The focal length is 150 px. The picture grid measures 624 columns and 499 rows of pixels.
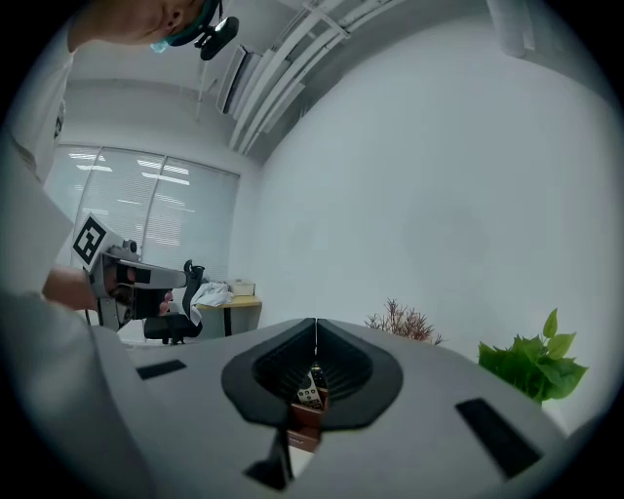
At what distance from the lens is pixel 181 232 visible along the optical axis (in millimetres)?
1487

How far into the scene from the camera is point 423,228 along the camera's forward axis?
409mm

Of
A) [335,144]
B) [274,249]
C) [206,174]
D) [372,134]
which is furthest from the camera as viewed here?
[206,174]

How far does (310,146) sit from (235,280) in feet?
5.775

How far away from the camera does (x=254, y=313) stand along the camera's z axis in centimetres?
153.4

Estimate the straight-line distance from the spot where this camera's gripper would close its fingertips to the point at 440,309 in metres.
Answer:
0.456

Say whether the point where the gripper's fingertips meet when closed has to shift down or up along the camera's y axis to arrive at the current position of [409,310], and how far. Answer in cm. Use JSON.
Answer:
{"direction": "down", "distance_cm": 14.6}

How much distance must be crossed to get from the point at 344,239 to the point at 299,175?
70.5 centimetres

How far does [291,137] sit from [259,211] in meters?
0.924

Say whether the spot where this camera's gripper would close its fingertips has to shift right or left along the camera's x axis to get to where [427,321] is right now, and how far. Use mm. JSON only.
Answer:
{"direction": "right", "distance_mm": 347}

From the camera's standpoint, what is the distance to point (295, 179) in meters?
1.114

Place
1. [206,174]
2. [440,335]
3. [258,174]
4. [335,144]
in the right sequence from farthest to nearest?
[258,174] → [206,174] → [335,144] → [440,335]

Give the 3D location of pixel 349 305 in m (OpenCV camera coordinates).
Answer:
(0.147, 0.242, 0.595)

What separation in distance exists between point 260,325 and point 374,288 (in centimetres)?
133.3

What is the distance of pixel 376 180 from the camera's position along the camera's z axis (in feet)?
1.836

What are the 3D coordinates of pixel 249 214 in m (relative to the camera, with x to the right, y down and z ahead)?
(-0.933, -0.477, 1.968)

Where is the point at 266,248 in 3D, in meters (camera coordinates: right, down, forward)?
(-0.464, -0.004, 1.383)

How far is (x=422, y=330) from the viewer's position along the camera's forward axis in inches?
12.95

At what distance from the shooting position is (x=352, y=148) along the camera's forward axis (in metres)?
0.680

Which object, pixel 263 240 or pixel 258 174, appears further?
pixel 258 174

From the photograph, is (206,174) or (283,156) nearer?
(283,156)

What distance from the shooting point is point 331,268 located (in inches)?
27.61

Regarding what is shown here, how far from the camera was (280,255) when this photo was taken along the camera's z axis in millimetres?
1139

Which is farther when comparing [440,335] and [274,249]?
[274,249]

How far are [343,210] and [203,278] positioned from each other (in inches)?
61.18

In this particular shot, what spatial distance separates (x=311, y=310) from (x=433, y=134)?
0.978 meters

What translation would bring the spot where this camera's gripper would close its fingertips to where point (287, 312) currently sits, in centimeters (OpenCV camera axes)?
(-18.6, 39.2, 86.5)
